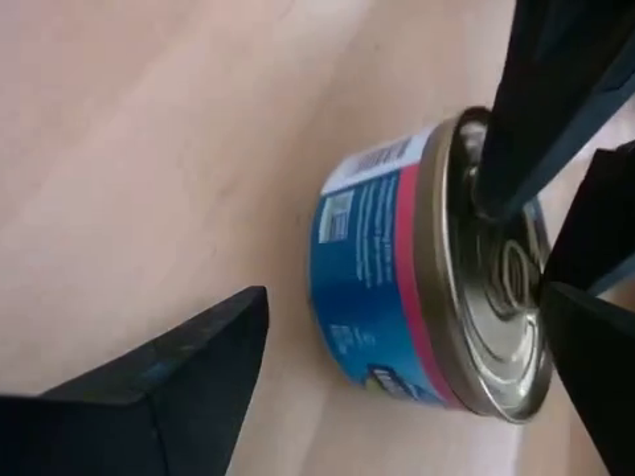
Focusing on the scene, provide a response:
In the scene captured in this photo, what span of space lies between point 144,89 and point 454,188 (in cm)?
9.0

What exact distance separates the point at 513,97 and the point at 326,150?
66 mm

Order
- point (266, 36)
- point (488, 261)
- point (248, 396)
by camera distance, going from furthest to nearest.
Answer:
point (266, 36) → point (488, 261) → point (248, 396)

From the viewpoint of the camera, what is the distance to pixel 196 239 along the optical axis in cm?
12.3

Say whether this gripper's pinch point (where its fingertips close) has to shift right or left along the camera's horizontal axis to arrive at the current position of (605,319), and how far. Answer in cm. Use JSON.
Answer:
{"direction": "right", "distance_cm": 3.4}

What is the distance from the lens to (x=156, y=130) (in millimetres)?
124

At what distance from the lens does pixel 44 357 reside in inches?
3.87

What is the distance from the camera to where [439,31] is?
218 millimetres

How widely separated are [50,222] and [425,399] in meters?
0.106

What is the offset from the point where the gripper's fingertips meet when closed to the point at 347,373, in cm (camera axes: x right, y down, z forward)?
(-1.1, 2.4, 2.7)

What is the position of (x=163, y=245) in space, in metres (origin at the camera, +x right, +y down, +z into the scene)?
(-0.040, 0.002, 0.118)

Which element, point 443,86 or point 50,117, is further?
point 443,86

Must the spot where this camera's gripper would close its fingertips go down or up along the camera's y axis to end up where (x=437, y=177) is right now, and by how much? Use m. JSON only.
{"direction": "up", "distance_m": 0.034}

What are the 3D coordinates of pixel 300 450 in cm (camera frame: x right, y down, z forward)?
(-0.5, 6.1, 12.5)

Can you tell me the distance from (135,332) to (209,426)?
0.040 metres

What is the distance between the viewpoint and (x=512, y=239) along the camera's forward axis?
13.0 centimetres

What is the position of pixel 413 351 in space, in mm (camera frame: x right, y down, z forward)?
(25, 29, 110)

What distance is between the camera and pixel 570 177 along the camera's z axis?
0.858 feet

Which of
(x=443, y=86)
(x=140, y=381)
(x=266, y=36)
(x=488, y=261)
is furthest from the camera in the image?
(x=443, y=86)

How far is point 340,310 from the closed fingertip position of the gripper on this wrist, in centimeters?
2.2

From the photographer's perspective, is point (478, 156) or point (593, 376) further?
point (478, 156)

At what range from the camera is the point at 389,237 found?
113 millimetres

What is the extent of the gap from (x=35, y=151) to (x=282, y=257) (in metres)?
0.068

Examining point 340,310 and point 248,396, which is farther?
point 340,310

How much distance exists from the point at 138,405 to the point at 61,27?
0.104 meters

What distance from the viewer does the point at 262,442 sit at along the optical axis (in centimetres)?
12.0

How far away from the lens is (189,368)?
0.072 meters
